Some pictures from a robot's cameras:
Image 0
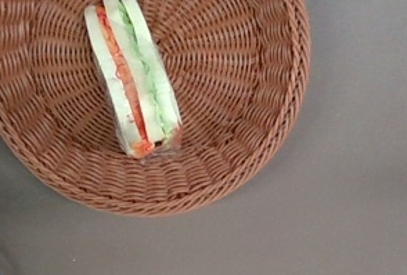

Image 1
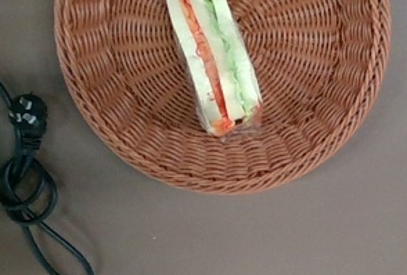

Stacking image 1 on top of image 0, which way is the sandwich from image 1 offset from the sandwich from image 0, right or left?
right
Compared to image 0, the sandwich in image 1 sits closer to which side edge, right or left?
right
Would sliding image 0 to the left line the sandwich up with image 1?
no
